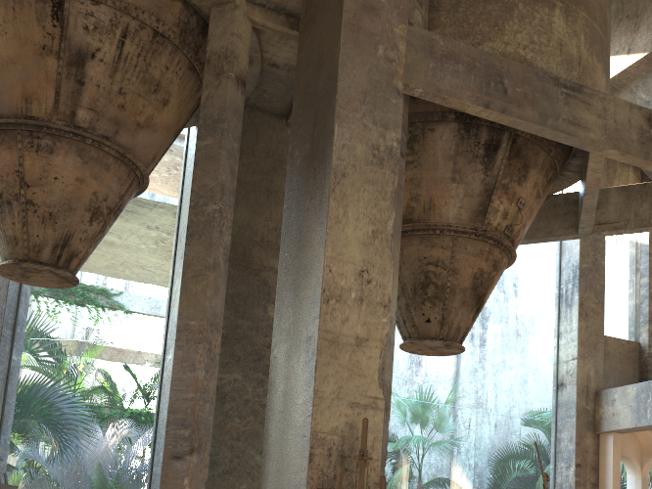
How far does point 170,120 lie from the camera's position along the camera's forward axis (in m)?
9.51

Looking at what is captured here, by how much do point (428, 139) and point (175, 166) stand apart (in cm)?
4156

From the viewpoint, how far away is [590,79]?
10342mm

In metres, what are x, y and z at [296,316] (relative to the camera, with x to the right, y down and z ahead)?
(-0.25, 0.61, 7.32)

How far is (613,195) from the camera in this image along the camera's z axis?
12218mm

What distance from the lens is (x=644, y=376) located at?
14.8 m

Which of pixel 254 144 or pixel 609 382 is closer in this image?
pixel 254 144

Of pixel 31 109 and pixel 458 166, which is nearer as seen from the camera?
pixel 31 109

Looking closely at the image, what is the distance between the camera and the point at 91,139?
8.74 meters

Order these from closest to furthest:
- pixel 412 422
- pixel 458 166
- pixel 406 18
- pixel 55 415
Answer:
pixel 406 18 → pixel 458 166 → pixel 55 415 → pixel 412 422

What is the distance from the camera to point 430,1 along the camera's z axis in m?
9.98

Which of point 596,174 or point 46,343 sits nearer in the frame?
point 596,174

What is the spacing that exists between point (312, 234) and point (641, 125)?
15.8 ft

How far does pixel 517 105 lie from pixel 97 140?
434 centimetres

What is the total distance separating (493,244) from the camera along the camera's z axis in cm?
1046

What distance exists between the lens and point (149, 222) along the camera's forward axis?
161ft

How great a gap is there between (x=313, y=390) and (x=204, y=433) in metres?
1.60

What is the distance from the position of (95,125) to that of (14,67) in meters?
0.86

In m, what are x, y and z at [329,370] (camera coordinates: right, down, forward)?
(0.03, 0.98, 6.72)

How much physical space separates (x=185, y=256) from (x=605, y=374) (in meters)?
9.10

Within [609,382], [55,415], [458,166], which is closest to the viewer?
[458,166]

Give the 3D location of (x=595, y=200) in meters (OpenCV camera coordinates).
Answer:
(3.43, -0.55, 11.13)

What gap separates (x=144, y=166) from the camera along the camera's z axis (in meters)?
9.40
